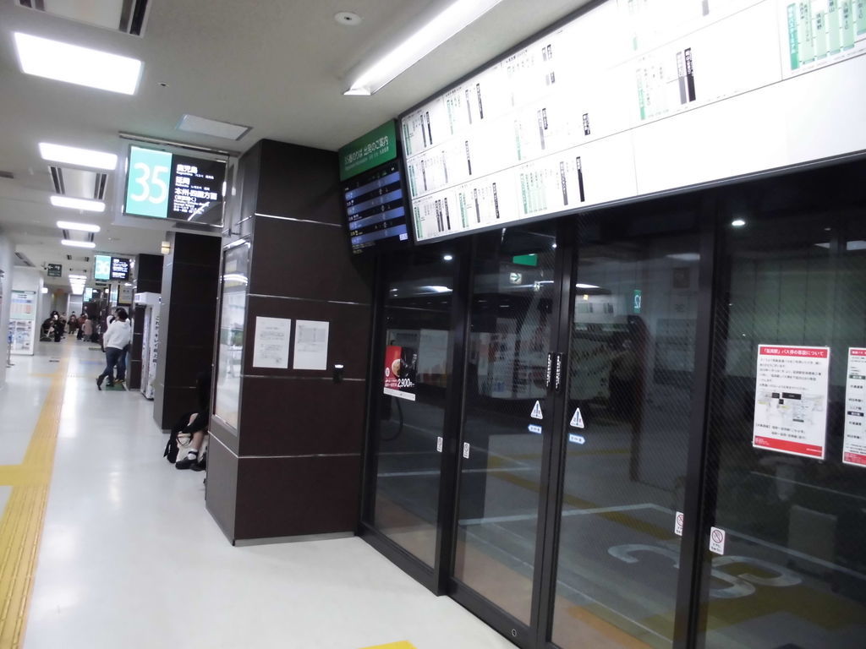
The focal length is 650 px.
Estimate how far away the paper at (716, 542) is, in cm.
242.2
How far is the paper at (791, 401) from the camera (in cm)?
221.3
